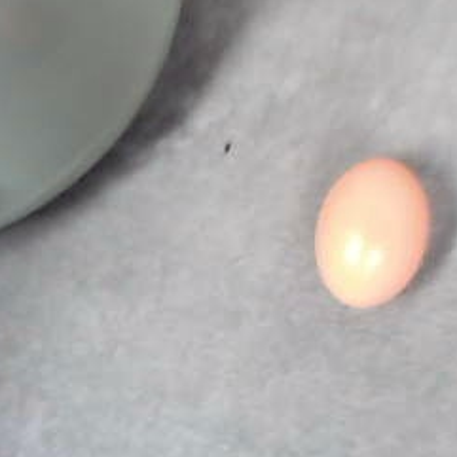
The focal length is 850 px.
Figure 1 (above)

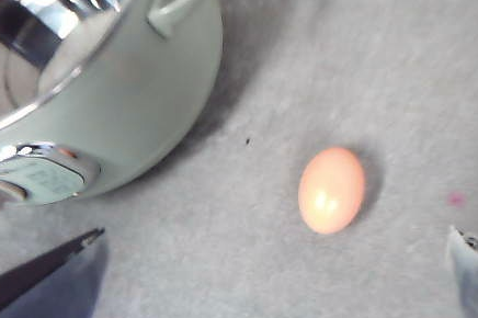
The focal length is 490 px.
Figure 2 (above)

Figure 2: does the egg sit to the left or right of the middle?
Right.
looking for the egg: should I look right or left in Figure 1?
Right.
